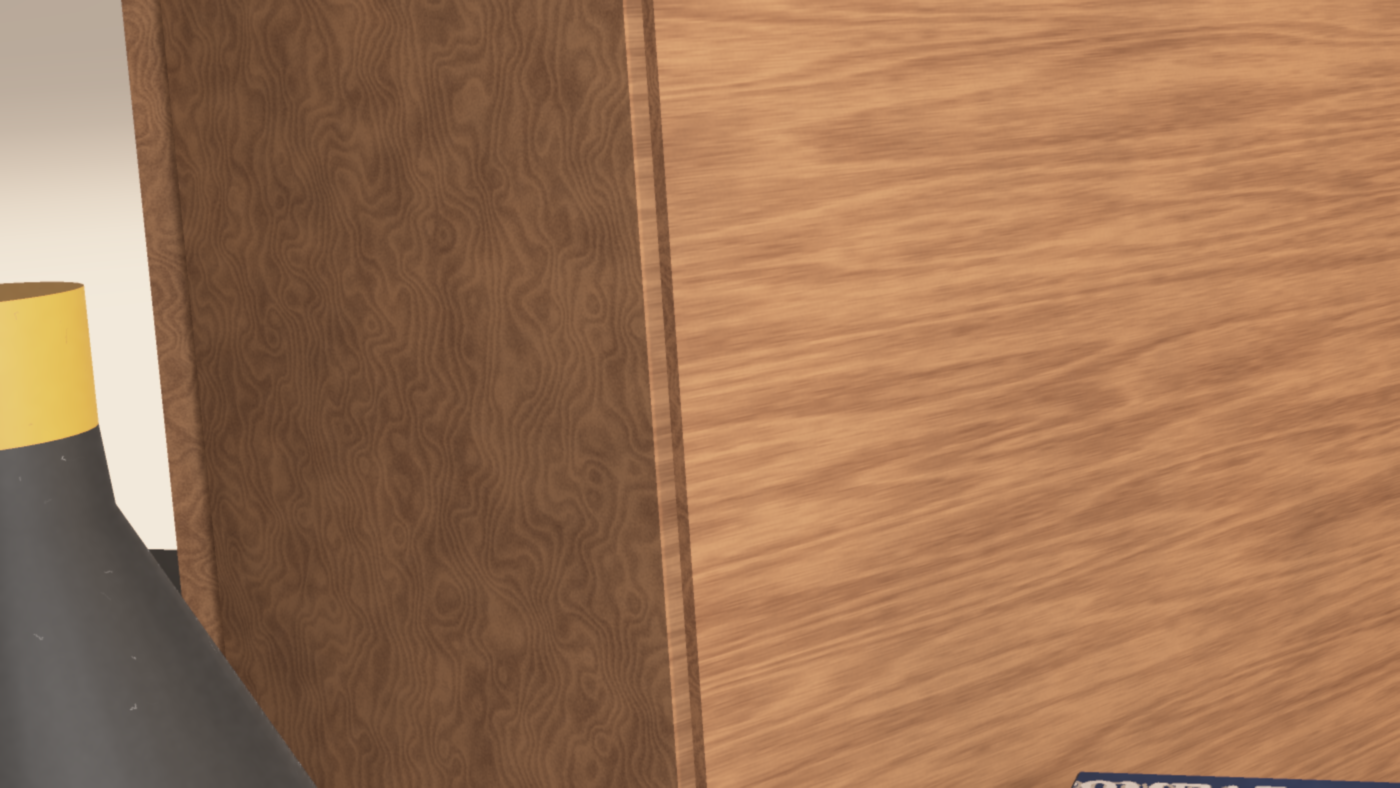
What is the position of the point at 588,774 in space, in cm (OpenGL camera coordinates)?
(-2.4, -8.2, -48.7)

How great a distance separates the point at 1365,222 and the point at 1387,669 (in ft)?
0.424

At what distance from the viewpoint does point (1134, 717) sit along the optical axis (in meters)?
0.566

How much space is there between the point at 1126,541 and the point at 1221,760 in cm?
7.6

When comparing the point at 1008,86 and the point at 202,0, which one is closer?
the point at 1008,86

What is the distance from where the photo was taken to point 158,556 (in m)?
6.034

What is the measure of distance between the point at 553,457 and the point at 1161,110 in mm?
185

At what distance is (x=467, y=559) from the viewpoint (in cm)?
50.8

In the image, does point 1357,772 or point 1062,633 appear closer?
point 1062,633

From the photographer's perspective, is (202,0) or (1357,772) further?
(1357,772)

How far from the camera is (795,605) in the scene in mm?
480

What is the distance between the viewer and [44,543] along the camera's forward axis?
0.806ft

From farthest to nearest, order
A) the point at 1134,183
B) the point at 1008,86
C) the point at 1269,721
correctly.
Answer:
1. the point at 1269,721
2. the point at 1134,183
3. the point at 1008,86

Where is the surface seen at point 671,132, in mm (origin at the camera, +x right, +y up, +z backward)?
(-6, 52, -448)

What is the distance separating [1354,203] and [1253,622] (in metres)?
0.120

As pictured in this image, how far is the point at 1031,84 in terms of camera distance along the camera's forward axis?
523 mm

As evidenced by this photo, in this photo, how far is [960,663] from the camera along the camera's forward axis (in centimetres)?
51.9

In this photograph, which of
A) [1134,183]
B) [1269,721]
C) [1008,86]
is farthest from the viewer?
[1269,721]

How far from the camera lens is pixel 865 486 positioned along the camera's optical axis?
1.618ft

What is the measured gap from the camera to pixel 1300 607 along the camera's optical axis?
0.615 m

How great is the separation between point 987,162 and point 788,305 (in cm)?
7.1

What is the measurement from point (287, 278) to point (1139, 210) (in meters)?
0.209

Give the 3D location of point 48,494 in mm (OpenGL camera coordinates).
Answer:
(-71, -11, -247)
